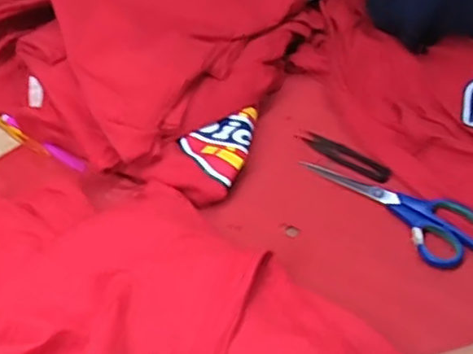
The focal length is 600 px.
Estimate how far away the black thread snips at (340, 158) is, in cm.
65.9
